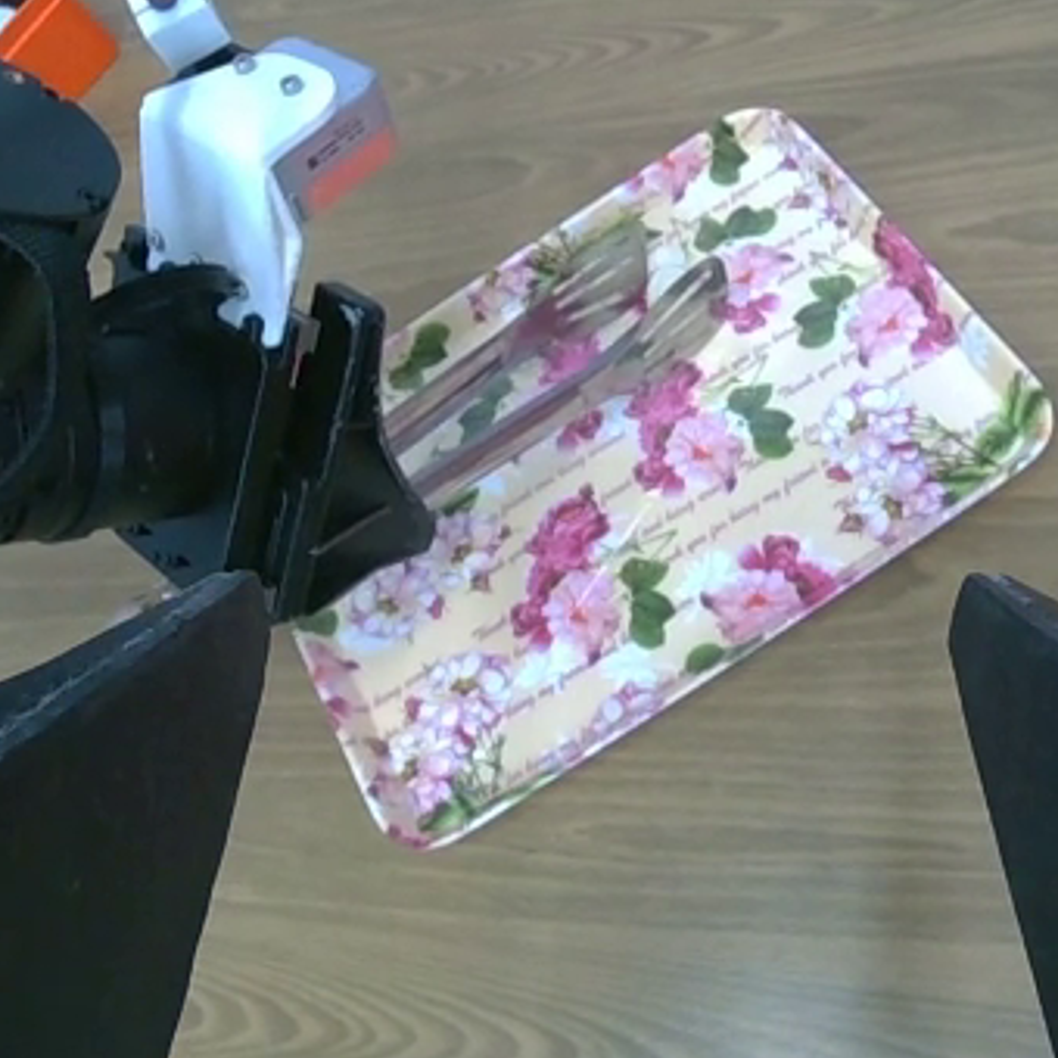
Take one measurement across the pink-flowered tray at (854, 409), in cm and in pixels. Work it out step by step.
Actual size ≈ 29.7 cm
Edge pixels: (312, 668), (925, 259)
Size in the image = sqrt((925 - 312)^2 + (668 - 259)^2) = 737 px
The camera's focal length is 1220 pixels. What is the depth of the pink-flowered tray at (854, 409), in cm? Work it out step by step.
Distance = focal length * actual size / size in the image = 1220 * 29.7 / 737 = 49.2 cm
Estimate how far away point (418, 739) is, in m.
0.478
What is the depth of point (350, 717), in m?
0.481
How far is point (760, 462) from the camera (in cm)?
48.1
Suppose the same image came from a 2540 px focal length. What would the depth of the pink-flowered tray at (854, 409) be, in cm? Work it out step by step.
Distance = focal length * actual size / size in the image = 2540 * 29.7 / 737 = 102.4 cm
